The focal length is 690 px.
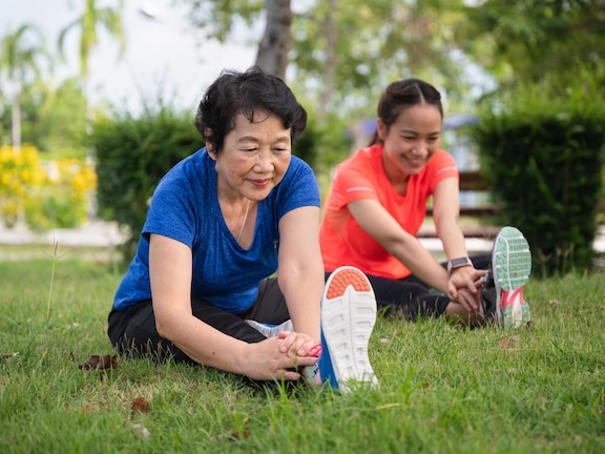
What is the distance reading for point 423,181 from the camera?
12.9ft

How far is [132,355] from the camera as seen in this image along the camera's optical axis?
2.81 metres

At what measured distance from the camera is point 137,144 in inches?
239

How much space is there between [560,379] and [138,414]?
4.49 ft

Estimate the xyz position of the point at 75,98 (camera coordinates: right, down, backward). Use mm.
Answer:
(-13911, -7873, -42329)

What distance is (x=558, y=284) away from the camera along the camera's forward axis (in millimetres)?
4289

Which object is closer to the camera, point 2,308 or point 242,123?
point 242,123

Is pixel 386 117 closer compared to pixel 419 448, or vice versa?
pixel 419 448

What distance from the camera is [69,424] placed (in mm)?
2028

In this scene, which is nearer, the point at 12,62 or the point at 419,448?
the point at 419,448

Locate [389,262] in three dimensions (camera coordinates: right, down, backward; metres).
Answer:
(0.50, 0.20, -3.93)

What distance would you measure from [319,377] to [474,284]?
1214 mm

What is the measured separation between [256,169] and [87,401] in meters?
0.97

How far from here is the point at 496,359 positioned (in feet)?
8.35

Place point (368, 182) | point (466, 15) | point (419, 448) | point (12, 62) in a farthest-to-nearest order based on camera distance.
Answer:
point (12, 62) → point (466, 15) → point (368, 182) → point (419, 448)

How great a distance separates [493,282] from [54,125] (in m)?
41.5

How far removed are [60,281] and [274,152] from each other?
4021 mm

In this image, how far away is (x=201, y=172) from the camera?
8.70 ft

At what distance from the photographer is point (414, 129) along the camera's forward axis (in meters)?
3.63

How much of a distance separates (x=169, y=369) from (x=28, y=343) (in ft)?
2.91

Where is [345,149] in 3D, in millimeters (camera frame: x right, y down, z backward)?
(440, -798, -7120)

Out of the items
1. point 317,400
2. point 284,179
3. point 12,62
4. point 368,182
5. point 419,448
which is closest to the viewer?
point 419,448

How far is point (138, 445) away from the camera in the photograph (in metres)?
1.90
